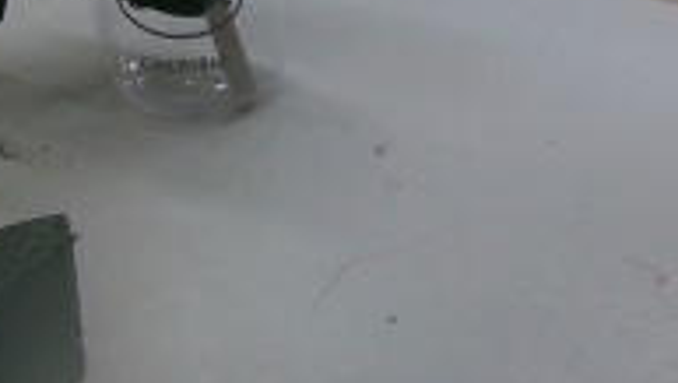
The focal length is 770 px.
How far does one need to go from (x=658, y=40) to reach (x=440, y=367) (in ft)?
0.80

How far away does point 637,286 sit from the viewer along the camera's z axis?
20.9cm

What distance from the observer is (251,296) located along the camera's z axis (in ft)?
0.68

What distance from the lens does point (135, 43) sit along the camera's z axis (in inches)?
10.56

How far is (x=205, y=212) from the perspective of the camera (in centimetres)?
23.9

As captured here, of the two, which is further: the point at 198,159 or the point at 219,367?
the point at 198,159

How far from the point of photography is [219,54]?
272 mm

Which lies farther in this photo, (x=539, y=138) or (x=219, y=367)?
(x=539, y=138)

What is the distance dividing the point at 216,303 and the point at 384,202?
0.07 metres

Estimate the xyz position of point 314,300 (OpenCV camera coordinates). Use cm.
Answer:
(-0.6, 2.9, 20.5)

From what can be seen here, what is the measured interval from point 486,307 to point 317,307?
4.5cm

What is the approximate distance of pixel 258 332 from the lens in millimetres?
195

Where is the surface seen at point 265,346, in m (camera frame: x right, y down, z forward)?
(-0.018, 0.038, 0.190)

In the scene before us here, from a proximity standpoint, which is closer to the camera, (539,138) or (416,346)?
(416,346)

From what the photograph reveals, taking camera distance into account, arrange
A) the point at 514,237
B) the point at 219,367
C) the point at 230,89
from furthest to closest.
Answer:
1. the point at 230,89
2. the point at 514,237
3. the point at 219,367

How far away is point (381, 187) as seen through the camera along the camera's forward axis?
25.1 centimetres

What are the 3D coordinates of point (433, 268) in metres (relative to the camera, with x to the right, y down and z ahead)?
(0.027, 0.022, 0.215)

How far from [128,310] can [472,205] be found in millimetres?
109

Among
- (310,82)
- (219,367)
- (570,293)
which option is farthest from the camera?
(310,82)

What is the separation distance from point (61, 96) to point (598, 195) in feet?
0.68

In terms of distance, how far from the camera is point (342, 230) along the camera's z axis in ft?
0.76

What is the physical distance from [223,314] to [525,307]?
80 mm

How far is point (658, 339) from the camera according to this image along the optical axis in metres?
0.19
